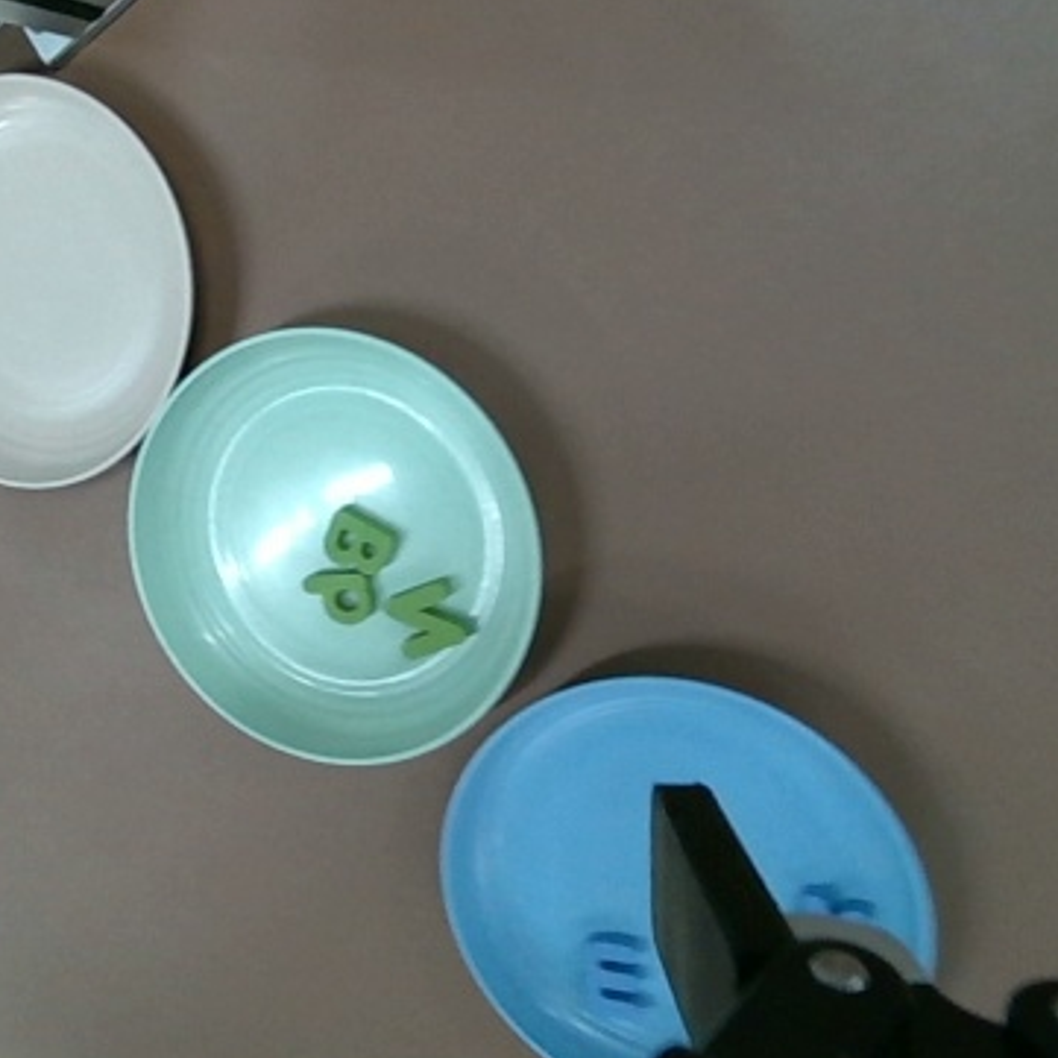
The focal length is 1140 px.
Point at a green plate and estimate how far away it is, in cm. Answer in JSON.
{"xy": [335, 531], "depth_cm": 51.4}
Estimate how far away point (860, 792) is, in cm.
43.9
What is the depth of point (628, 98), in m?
0.45
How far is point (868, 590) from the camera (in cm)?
44.7
